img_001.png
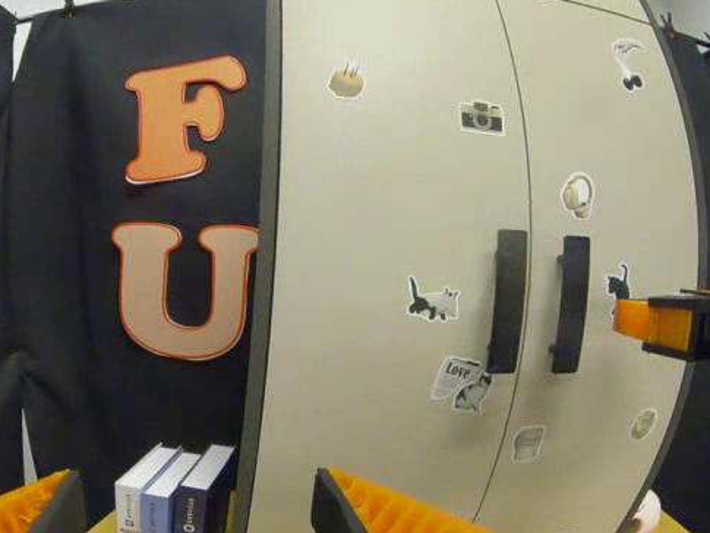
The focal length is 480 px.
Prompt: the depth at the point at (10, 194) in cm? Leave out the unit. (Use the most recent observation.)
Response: 94.5

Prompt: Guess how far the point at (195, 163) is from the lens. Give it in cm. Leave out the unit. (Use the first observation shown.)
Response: 100.6

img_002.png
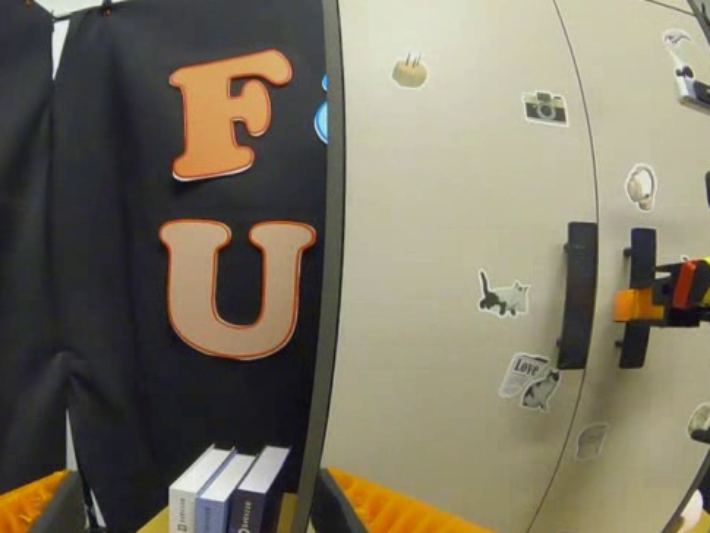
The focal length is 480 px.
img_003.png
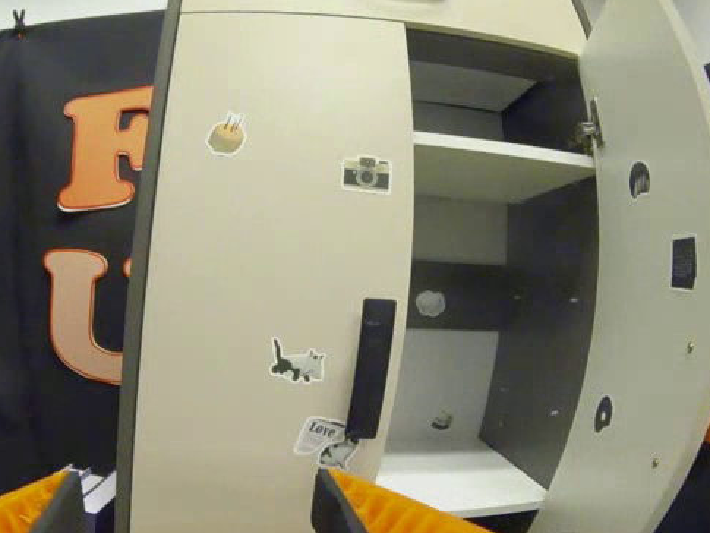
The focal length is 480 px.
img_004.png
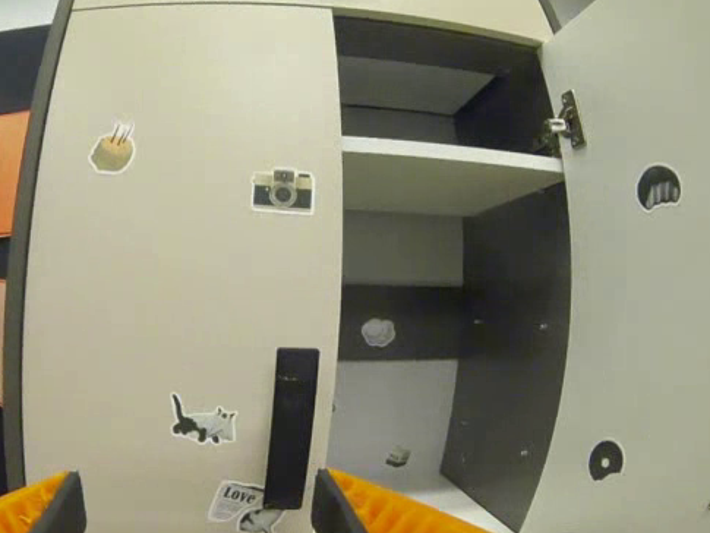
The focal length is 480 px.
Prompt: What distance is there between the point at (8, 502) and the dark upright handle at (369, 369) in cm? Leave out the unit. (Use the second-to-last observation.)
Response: 34.6

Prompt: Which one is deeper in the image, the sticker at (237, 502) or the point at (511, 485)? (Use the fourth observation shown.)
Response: point at (511, 485)

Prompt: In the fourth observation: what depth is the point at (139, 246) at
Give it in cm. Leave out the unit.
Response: 34.0

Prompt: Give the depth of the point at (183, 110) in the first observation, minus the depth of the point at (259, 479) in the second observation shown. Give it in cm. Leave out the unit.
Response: 48.6

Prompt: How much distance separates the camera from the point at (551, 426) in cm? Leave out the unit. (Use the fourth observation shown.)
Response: 43.7

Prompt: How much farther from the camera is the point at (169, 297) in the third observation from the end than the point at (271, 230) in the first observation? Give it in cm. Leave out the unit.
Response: 59.0

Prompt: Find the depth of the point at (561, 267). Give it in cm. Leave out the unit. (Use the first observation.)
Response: 46.3

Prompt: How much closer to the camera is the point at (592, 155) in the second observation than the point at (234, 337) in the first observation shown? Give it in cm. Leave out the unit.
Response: 58.7

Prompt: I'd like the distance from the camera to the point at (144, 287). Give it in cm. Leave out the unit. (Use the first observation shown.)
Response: 101.8

